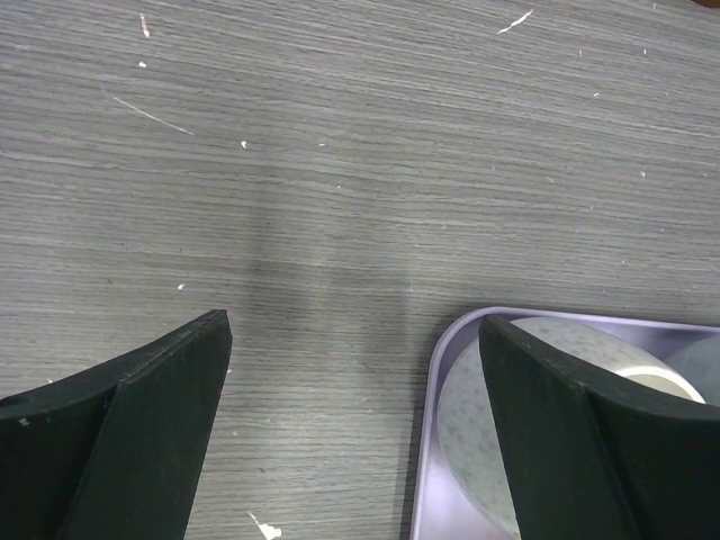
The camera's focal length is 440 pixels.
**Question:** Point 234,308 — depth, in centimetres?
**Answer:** Approx. 20.7 centimetres

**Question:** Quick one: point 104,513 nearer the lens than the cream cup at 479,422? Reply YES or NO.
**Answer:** YES

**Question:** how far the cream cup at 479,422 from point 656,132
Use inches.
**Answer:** Approx. 8.2 inches

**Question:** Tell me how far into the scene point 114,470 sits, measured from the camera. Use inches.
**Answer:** Approx. 3.1 inches

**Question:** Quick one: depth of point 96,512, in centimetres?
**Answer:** Approx. 7.5 centimetres

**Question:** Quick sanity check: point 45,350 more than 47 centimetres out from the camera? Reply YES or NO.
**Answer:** NO

